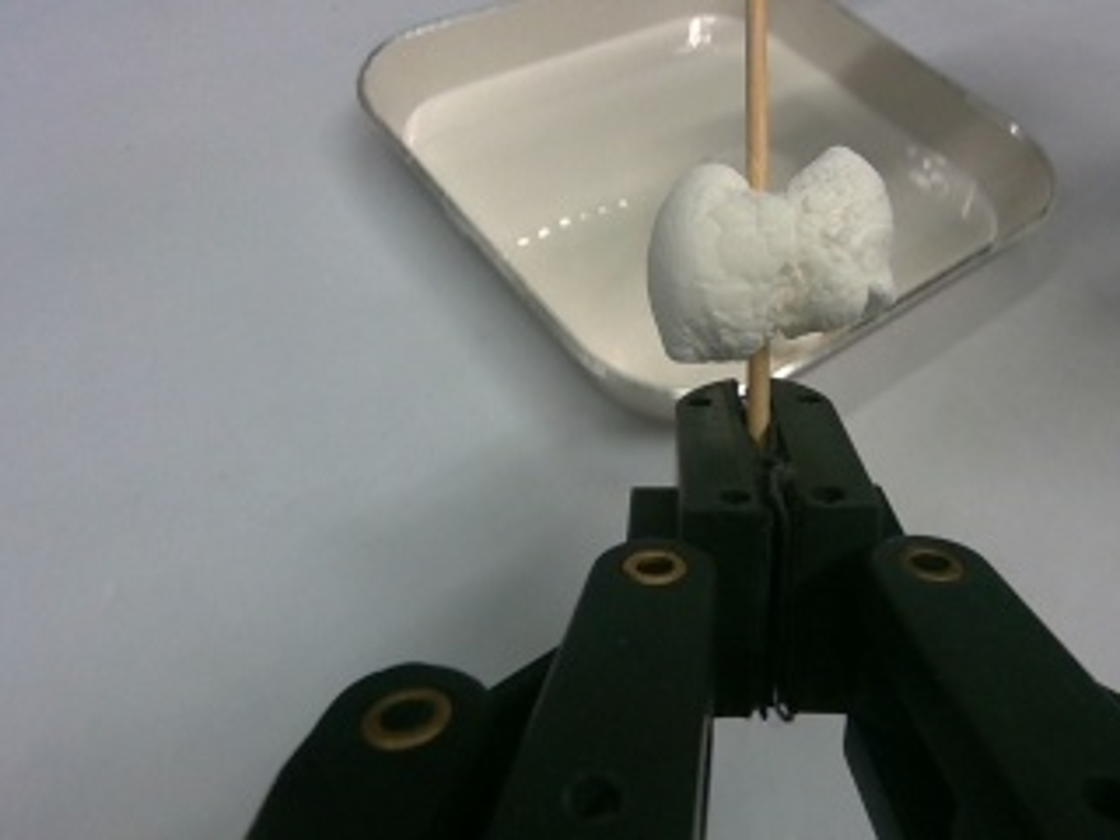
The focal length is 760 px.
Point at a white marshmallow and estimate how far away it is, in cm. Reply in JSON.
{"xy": [771, 260], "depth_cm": 9.2}
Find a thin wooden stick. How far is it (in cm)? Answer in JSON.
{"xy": [761, 362], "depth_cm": 10.0}
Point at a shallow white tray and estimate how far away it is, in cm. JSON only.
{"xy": [547, 103], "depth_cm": 22.6}
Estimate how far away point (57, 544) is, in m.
0.139
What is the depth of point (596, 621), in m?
0.065
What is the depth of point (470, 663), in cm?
13.6
